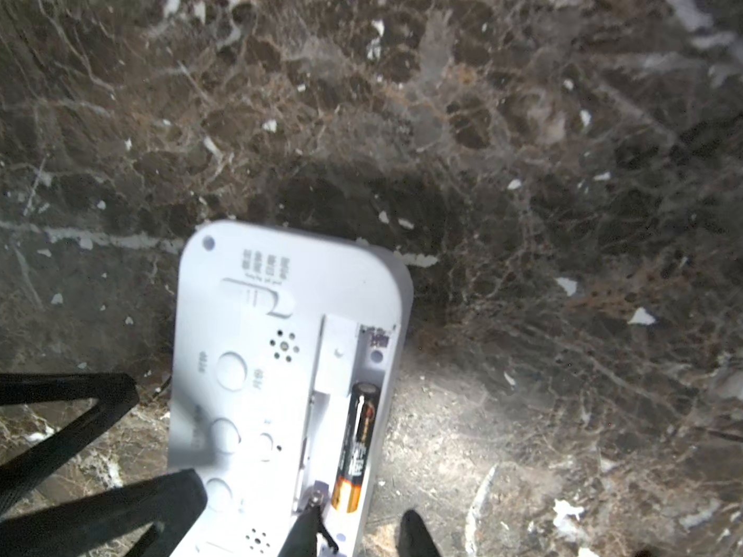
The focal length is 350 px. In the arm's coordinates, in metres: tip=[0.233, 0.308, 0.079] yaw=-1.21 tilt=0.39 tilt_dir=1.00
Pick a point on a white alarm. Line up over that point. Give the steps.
White alarm: at (294, 305)
Spot straight below the gripper: (374, 473)
Offset right in the picture ≈ -0.024 m
Offset up in the picture ≈ 0.053 m
Picture right, in the arm's axes = (cos(yaw), sin(yaw)) = (cos(-1.21), sin(-1.21)) = (0.353, -0.936)
Picture up, in the arm's axes = (-sin(yaw), cos(yaw)) = (0.936, 0.353)
Move = offset right · picture right + offset up · picture up = -0.024 · (0.353, -0.936) + 0.053 · (0.936, 0.353) = (0.041, 0.041) m
New position = tip + move = (0.233, 0.308) + (0.041, 0.041) = (0.274, 0.349) m
Length of the move = √(0.041² + 0.041²) = 0.058 m
Lined up already (within 0.02 m)? 0.058 ≥ 0.02, so no
